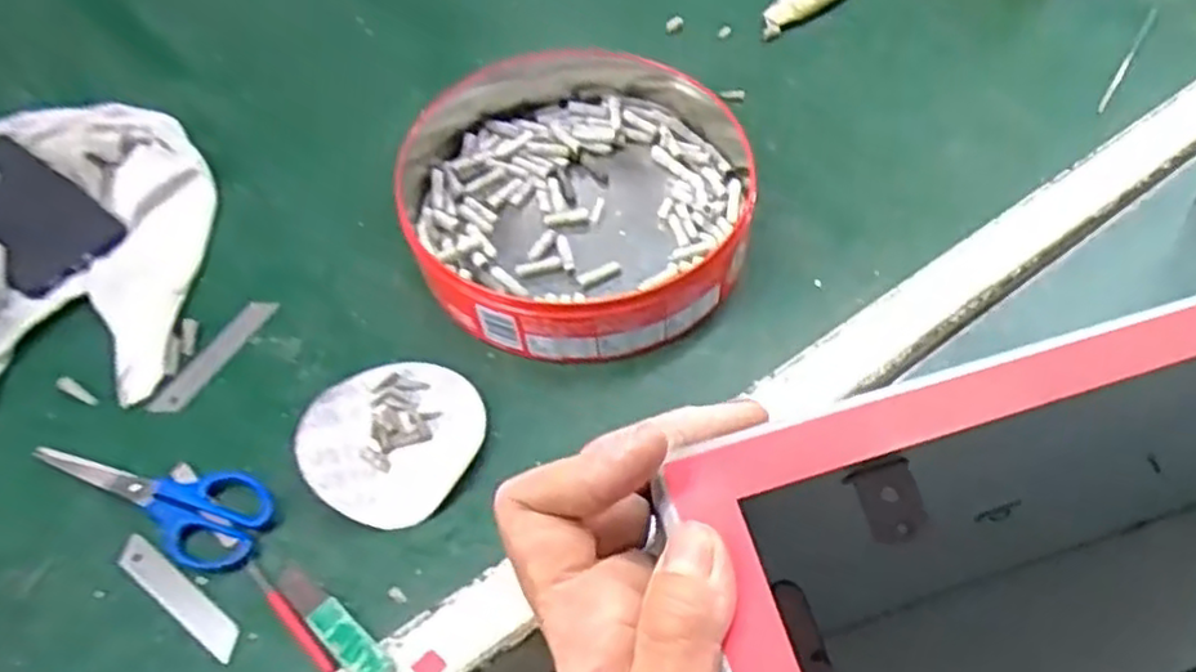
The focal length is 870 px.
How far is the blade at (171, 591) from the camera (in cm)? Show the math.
Edge pixels: (125, 545), (234, 649)
Physical size across the line of sight: about 9.0 cm
Size in pixels = sqrt((234 - 125)^2 + (649 - 545)^2) = 151 px
Depth = focal length * physical size / size in pixels = 870 * 9.0 / 151 = 51.9 cm
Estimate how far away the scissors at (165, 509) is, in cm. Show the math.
Edge pixels: (39, 459), (268, 489)
Physical size across the line of sight: about 14.6 cm
Size in pixels = sqrt((268 - 39)^2 + (489 - 459)^2) = 231 px
Depth = focal length * physical size / size in pixels = 870 * 14.6 / 231 = 55.0 cm
